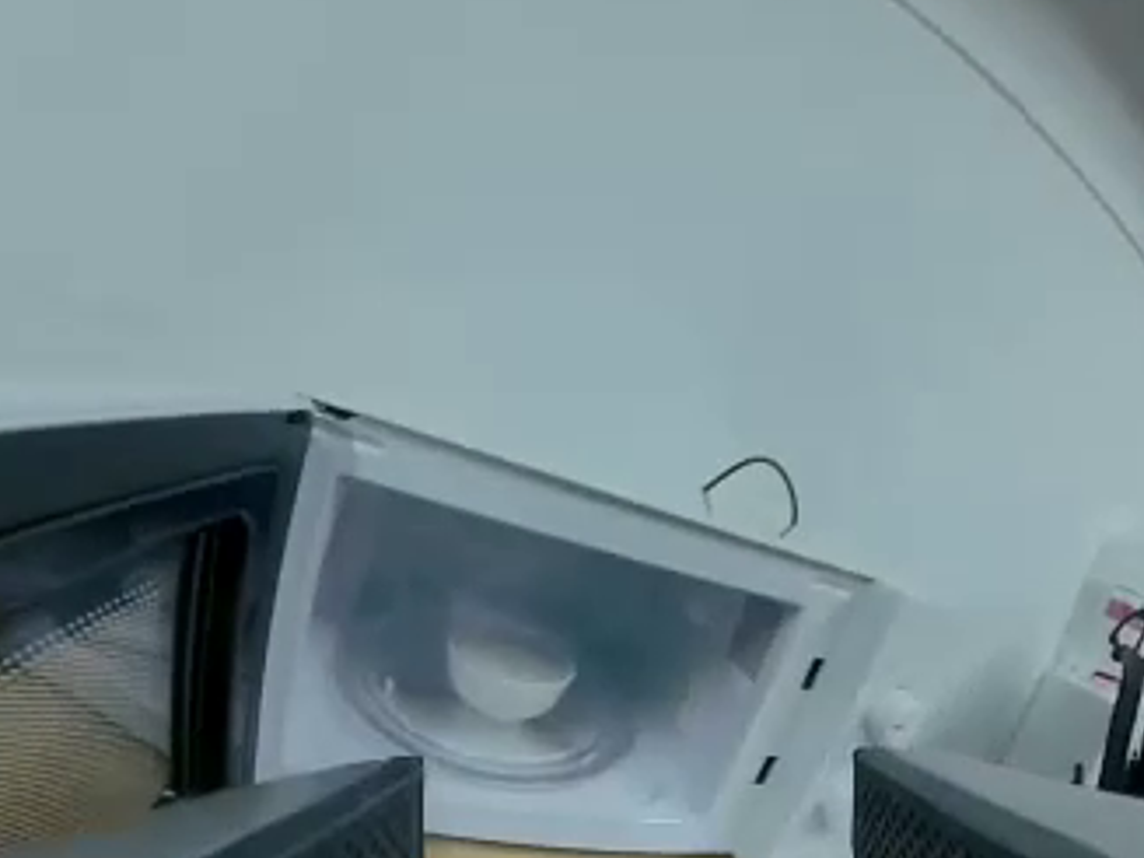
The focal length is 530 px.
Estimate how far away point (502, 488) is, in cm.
24.5
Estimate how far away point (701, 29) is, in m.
0.71
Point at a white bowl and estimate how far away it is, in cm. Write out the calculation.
Position in the image: (505, 670)
Edge pixels: (449, 656), (564, 687)
Apparent span = sqrt((564 - 449)^2 + (687 - 656)^2) = 119 px
True span ≈ 8.0 cm
Distance = focal length * true span / apparent span = 530 * 8.0 / 119 = 35.6 cm
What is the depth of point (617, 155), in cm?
72.4
